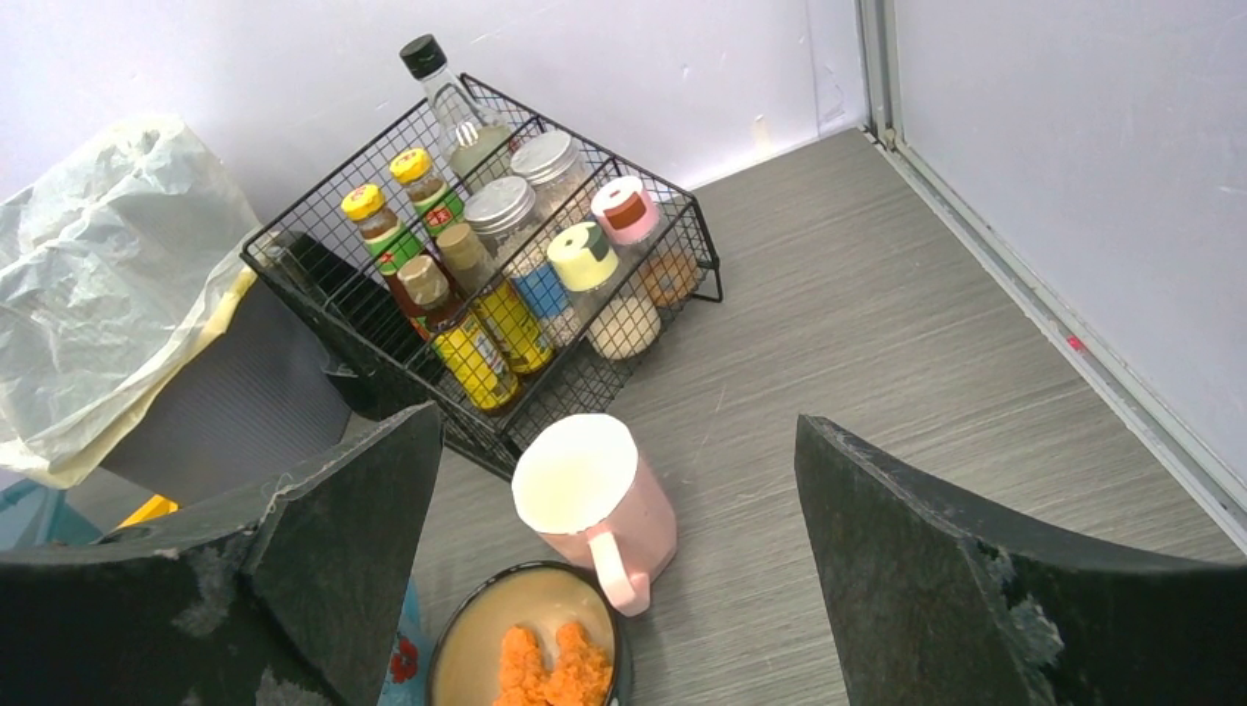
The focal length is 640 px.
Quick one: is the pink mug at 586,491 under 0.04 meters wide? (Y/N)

N

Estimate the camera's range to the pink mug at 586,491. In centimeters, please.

About 37.0 centimeters

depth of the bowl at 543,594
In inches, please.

About 16.2 inches

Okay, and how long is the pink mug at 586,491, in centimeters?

About 11.8 centimeters

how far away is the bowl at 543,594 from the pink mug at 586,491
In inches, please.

About 3.6 inches

